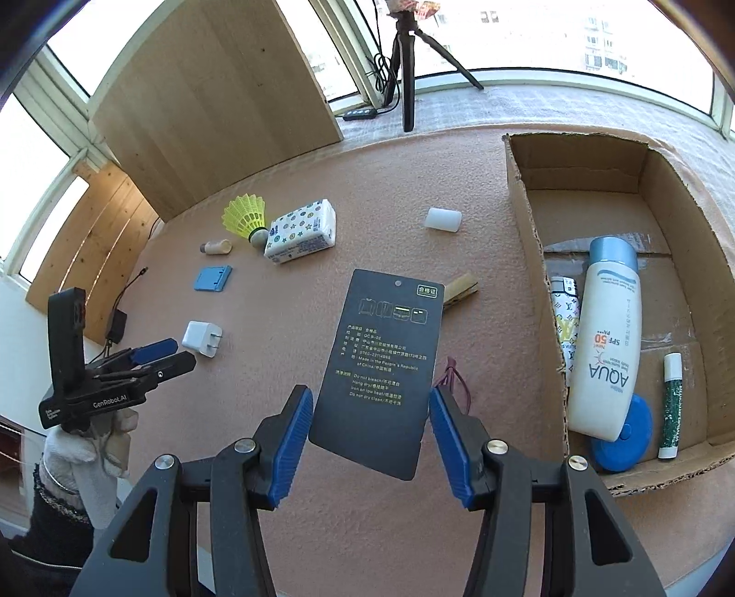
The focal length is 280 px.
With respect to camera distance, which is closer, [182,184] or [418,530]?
[418,530]

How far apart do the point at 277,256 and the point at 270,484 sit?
25.7 centimetres

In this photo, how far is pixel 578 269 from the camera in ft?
0.569

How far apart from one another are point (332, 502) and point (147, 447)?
0.993ft

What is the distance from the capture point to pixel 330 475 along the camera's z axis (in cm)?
18.5

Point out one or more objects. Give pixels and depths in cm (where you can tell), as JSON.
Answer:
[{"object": "dark printed card", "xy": [386, 349], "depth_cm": 11.7}, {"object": "cardboard box", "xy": [528, 221], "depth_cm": 15.0}, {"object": "blue round case", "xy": [630, 432]}, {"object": "patterned lighter", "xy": [565, 322], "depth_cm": 15.3}, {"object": "green stick", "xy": [671, 404]}, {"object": "white sunscreen bottle", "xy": [607, 340], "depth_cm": 11.8}]

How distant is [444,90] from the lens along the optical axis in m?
0.374

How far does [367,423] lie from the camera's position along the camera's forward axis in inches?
4.33

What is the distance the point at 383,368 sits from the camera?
0.115 m

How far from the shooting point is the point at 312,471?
7.54 inches

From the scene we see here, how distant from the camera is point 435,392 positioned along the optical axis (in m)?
0.108

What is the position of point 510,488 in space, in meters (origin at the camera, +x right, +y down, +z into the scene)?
(0.036, 0.043, 0.056)

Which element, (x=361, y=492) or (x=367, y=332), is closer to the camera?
(x=367, y=332)

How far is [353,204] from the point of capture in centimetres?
30.0

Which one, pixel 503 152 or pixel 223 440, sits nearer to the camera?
pixel 223 440

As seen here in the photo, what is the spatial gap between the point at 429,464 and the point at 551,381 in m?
0.094

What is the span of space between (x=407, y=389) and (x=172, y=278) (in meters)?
0.483

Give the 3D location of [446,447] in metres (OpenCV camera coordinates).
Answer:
(0.026, 0.043, 0.086)
